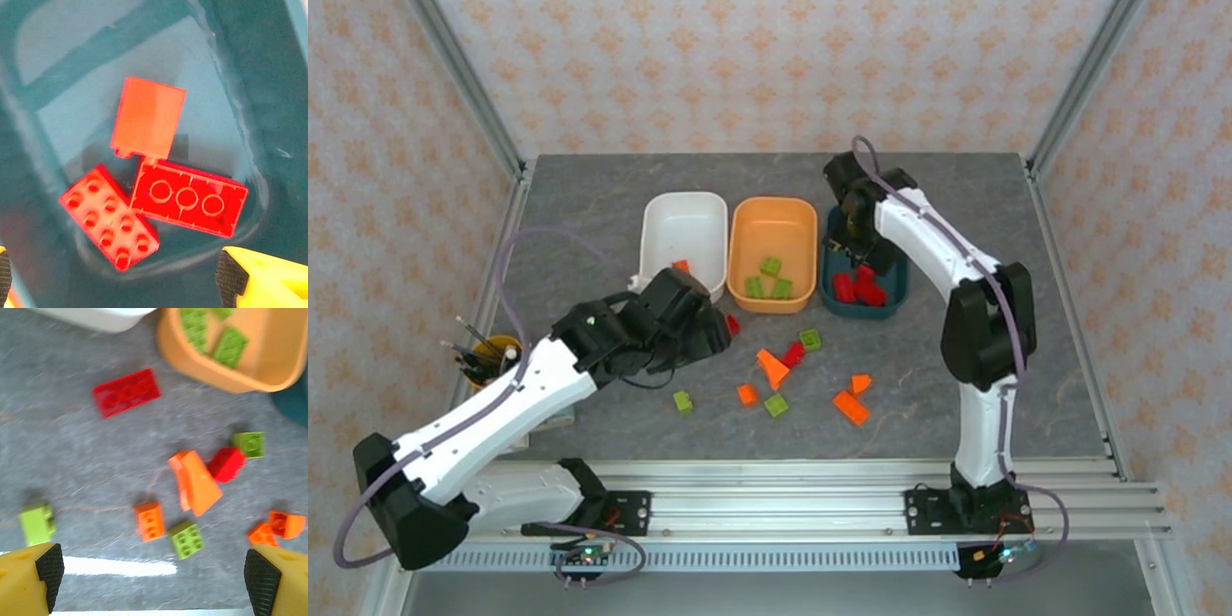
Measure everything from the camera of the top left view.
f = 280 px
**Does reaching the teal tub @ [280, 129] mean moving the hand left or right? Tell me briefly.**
From what I can see, right.

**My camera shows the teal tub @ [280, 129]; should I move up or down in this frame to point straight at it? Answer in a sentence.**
It's up.

